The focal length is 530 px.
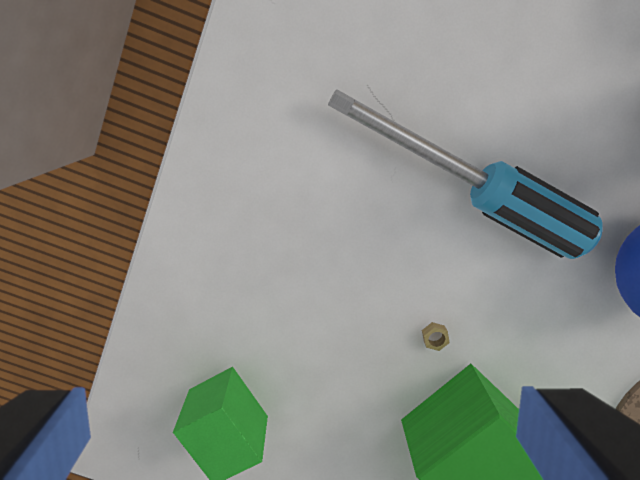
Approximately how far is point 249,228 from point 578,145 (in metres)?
0.169

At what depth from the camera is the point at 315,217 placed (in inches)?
10.85

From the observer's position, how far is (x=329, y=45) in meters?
0.251

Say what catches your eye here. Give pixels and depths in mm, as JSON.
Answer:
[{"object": "nut", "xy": [439, 342], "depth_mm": 295}, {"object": "block", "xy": [222, 426], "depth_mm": 266}, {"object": "screwdriver", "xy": [498, 189], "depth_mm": 247}]

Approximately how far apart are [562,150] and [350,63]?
0.113 meters

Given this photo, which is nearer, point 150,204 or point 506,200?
point 506,200

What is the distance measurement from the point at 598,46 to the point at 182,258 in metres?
0.229

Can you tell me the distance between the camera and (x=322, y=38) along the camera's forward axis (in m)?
0.250

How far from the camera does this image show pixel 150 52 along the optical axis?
0.940 meters

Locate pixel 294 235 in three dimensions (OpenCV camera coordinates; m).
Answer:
(-0.014, -0.002, 0.278)

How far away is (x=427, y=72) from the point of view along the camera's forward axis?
0.838 feet

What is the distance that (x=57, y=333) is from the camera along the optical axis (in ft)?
3.622

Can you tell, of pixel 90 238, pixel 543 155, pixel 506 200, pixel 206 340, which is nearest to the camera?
pixel 506 200

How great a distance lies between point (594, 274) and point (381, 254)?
113 millimetres

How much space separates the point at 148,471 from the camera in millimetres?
322

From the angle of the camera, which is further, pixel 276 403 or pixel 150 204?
pixel 276 403

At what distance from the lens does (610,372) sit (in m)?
0.306

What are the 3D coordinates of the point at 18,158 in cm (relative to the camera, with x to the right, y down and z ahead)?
(-41.3, -11.2, 70.2)
